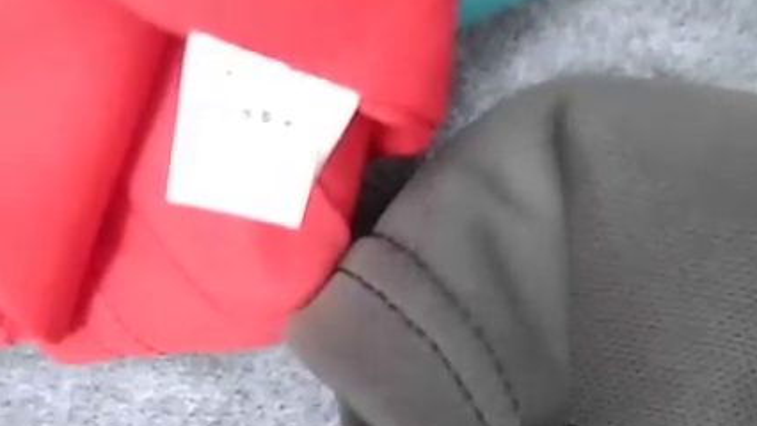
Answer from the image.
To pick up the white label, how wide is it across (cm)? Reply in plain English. It's about 1.6 centimetres across.
